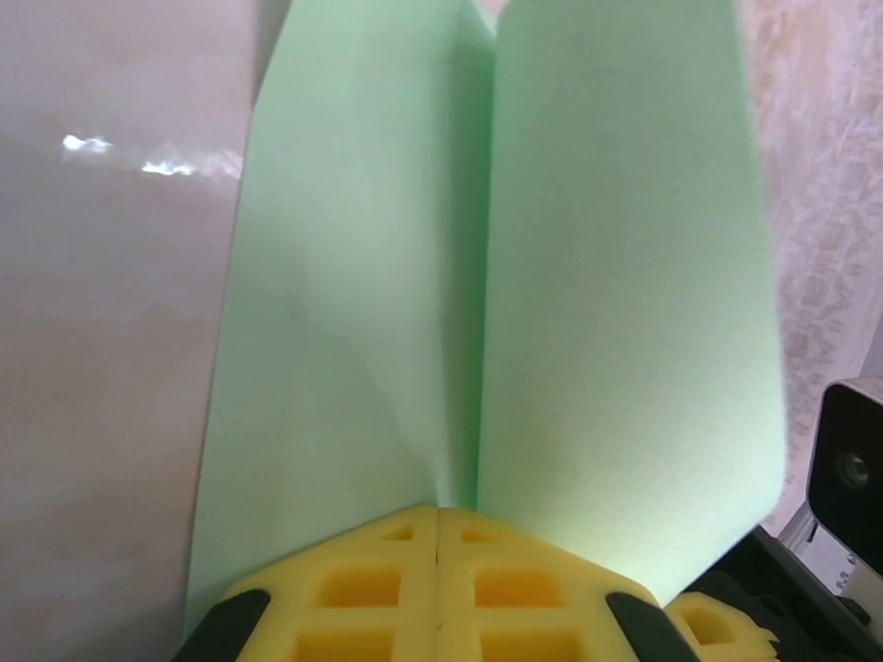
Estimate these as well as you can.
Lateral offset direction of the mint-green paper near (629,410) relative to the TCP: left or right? right
